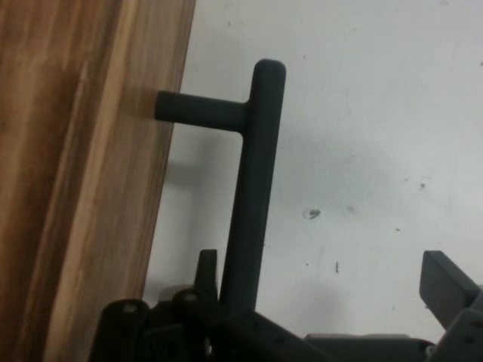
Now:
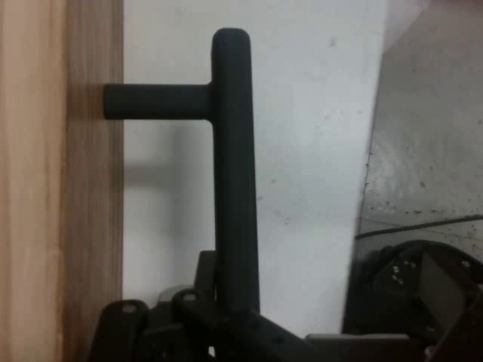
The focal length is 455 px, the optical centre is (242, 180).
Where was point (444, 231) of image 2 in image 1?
out of view
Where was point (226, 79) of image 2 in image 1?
moved
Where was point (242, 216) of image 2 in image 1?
moved
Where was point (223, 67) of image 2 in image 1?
moved
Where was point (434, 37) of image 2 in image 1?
out of view
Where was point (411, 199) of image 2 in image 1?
out of view
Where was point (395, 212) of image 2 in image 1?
out of view
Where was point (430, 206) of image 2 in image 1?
out of view
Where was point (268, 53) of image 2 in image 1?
out of view
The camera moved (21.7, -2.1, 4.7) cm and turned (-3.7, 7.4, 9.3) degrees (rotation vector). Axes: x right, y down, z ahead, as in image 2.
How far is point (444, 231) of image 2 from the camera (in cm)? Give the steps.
Match in image 1: out of view, so can't triangulate
Depth by eye: about 83.1 cm
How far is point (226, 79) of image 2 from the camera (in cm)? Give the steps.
Match in image 1: it moved, so can't triangulate
Depth by eye: about 14.1 cm
